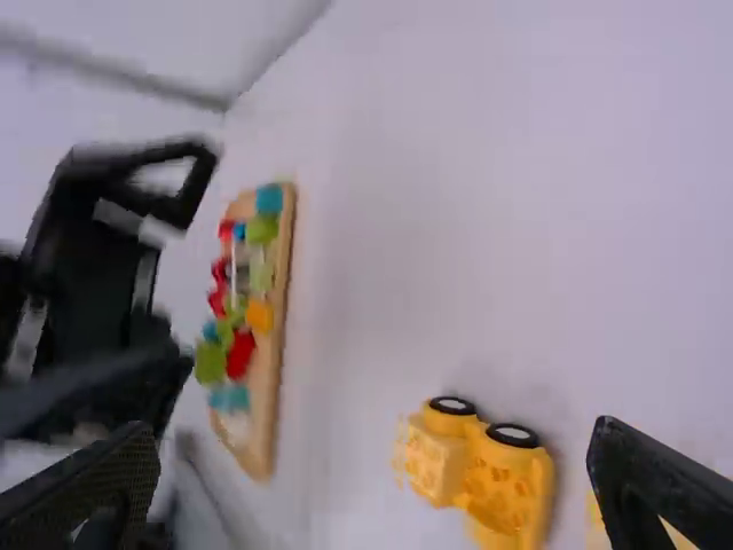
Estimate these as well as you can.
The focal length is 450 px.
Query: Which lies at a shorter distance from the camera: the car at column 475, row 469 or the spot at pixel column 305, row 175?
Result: The car at column 475, row 469.
